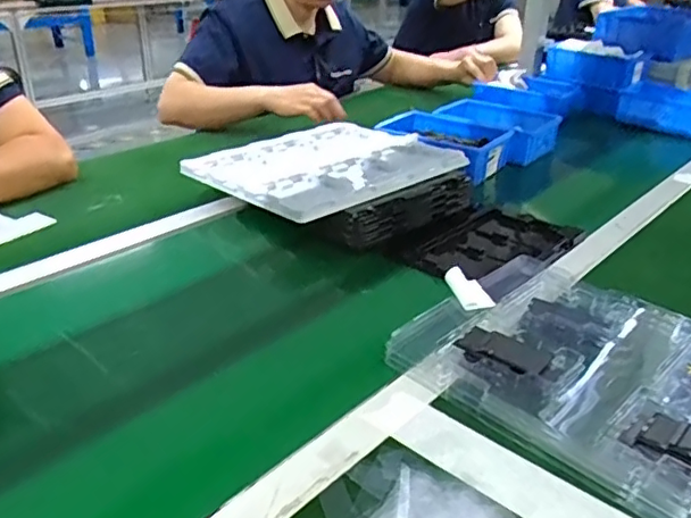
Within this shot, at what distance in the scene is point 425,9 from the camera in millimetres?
1879

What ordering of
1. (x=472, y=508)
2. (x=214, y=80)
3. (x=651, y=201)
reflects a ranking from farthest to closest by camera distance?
(x=214, y=80) → (x=651, y=201) → (x=472, y=508)

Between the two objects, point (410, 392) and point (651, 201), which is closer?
point (410, 392)

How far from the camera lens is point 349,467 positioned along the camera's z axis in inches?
18.93

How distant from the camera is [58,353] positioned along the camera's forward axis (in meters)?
0.575

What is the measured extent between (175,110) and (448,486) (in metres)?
0.957

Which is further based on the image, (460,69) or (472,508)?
(460,69)

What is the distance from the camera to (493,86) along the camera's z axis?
130.4 centimetres

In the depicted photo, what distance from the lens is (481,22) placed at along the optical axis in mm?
1768

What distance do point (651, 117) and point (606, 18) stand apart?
0.273 metres

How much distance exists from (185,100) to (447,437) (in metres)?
0.908

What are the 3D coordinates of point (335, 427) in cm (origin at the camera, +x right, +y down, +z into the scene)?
(-0.8, 13.5, 51.7)

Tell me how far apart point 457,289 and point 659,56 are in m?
0.968

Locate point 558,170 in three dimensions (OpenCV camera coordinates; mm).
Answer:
(478, -198, 1446)

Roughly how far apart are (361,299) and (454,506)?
340 mm

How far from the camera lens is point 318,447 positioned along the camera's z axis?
0.496 m

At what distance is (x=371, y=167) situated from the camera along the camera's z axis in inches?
35.35

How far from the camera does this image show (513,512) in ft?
1.471

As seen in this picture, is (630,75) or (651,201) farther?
(630,75)

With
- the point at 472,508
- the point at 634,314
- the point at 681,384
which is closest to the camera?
the point at 472,508

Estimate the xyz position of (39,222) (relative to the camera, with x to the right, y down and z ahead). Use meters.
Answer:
(-0.410, -0.049, 0.862)

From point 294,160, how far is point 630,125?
2.356 ft

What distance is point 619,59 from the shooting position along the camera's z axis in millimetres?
1245
